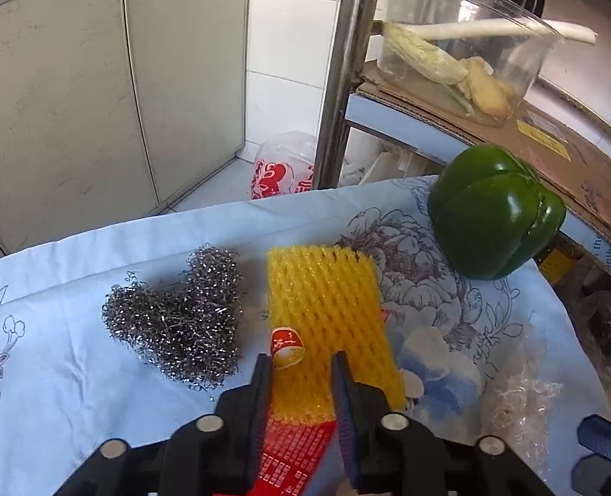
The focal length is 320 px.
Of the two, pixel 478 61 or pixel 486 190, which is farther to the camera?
pixel 478 61

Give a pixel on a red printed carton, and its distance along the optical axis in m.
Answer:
(273,471), 0.101 m

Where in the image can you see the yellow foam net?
(323,314)

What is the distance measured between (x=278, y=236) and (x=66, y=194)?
0.565m

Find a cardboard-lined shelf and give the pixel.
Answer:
[582,162]

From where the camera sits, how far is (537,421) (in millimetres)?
110

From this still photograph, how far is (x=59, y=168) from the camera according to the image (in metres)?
0.471

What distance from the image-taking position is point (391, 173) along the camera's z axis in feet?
1.650

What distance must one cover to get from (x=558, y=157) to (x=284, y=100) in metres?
0.721

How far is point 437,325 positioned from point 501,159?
0.110 meters

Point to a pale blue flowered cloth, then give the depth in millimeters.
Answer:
(59, 346), 136 millimeters

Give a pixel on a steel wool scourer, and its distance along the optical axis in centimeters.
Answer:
(179, 320), 13.0 centimeters

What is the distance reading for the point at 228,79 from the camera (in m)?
0.790

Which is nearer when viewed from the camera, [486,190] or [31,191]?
[486,190]

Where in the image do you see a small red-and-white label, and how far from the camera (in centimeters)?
(287, 348), 12.1 centimeters

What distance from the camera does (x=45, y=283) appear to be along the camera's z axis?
0.501 ft

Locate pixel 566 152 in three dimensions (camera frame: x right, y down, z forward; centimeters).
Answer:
(37.5, -15.1, 34.0)

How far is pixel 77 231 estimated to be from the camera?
57.2 cm

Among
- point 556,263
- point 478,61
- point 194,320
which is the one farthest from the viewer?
point 556,263

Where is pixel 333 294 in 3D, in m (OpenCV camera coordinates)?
(0.012, 0.020, 0.138)

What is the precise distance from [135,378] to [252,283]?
8.2cm

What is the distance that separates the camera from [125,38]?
45.3 centimetres

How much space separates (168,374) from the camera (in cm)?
13.2
